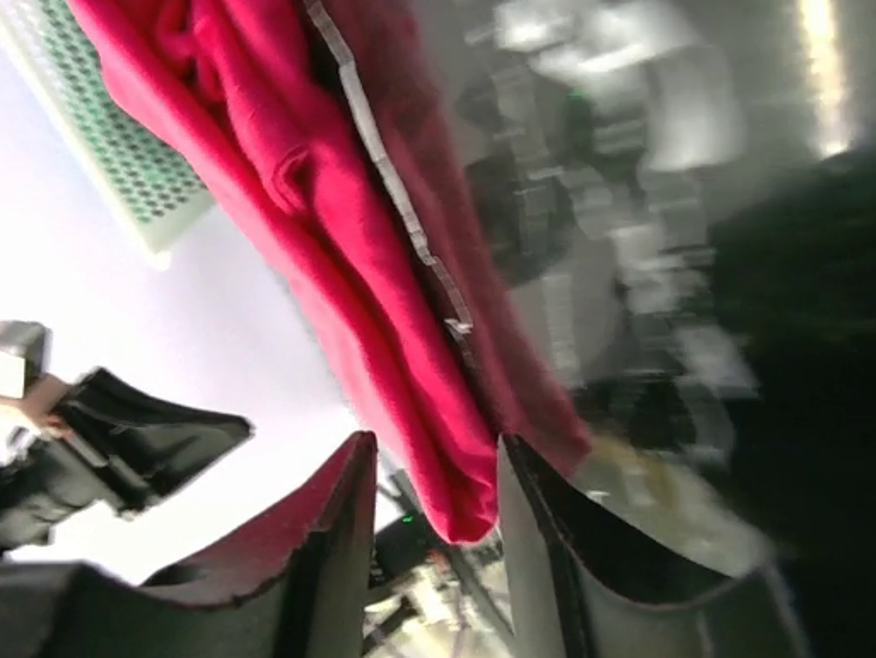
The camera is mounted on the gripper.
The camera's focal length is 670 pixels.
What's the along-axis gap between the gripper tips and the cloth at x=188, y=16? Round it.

8 centimetres

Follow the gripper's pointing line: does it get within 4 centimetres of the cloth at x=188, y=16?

Nope

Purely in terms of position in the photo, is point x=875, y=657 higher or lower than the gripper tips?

Lower

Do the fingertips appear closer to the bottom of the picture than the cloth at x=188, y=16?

Yep

